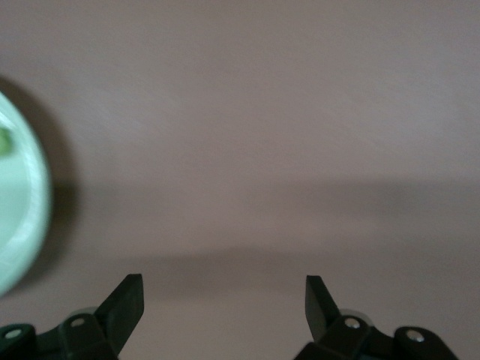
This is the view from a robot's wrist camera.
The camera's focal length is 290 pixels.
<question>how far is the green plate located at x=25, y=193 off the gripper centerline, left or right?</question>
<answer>left 6.6 in</answer>
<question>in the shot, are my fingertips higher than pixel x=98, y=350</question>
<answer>yes</answer>
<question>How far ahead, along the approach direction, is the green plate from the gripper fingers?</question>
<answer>approx. 3.0 in</answer>
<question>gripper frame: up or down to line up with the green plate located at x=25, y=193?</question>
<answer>up</answer>
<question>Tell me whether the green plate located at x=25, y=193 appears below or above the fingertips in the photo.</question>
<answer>above</answer>
